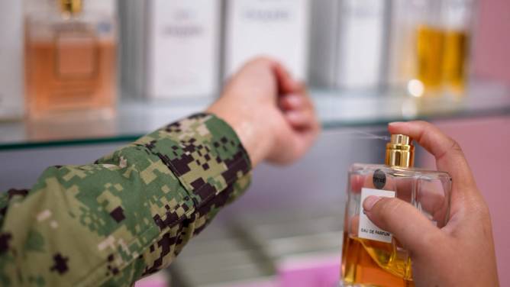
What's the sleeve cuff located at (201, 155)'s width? It's about 0.098 meters across.
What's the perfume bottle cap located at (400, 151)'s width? It's about 0.022 meters across.
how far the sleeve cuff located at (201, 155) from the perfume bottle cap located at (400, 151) That's roughly 0.246 meters.
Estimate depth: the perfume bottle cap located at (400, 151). The depth is 0.770 meters.
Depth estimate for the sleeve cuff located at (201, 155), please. About 0.948 meters.
